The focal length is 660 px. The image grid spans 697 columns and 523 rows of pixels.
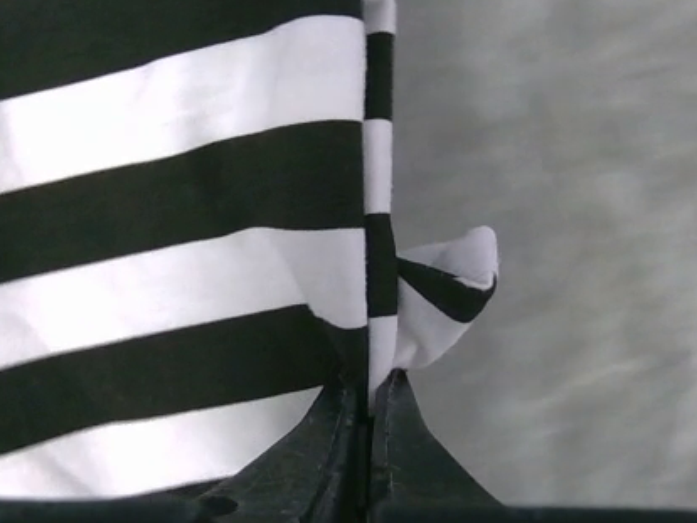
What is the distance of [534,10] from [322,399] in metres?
0.136

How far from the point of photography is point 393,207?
191mm

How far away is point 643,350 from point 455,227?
87 millimetres

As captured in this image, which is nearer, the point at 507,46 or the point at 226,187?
the point at 226,187

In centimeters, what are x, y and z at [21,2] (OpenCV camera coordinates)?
(-7.5, -5.9, 16.0)

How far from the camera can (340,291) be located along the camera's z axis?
0.156 meters

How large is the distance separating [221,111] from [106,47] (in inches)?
1.18

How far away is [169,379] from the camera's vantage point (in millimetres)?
171

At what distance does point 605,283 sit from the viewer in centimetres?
21.6

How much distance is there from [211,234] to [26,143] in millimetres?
48

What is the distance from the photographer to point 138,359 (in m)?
0.171

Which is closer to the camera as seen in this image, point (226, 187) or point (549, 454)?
point (226, 187)

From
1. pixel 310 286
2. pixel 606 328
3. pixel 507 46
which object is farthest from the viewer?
pixel 606 328

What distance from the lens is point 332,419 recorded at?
108 millimetres

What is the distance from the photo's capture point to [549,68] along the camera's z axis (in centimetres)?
19.8

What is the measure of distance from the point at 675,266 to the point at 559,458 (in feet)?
0.256

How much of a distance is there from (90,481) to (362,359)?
86 mm

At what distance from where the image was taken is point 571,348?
8.50 inches

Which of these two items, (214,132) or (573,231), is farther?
(573,231)

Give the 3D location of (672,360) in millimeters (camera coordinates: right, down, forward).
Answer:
(117, 36, 229)

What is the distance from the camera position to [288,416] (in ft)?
0.549

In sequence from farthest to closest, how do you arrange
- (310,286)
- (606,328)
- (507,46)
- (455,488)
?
(606,328) > (507,46) > (310,286) > (455,488)

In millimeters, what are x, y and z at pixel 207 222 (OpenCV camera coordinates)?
(-35, -9, 169)
